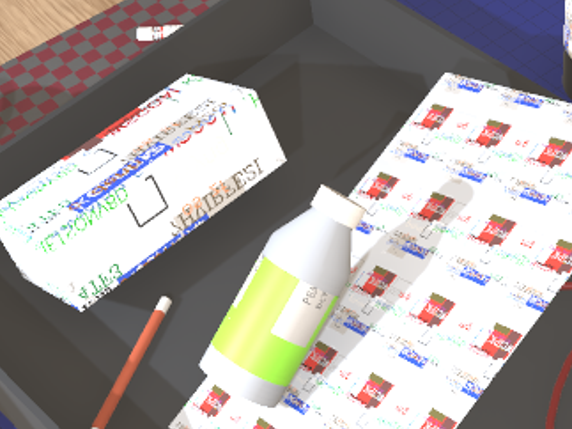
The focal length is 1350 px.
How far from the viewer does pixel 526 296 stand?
727 mm

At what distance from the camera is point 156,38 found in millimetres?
1115

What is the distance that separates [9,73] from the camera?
1.12m

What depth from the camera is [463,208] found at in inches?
31.79

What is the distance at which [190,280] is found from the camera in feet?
3.08

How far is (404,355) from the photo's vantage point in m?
0.76

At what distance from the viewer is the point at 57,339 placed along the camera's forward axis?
36.25 inches

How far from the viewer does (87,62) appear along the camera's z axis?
1.11 metres

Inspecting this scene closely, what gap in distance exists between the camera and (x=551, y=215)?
2.475ft
